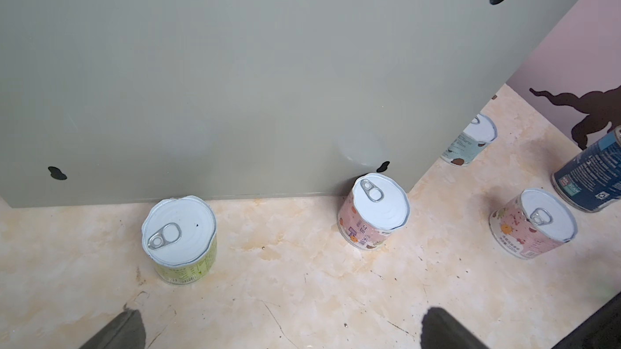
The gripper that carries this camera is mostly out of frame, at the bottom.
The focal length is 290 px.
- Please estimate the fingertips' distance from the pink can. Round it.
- 29 centimetres
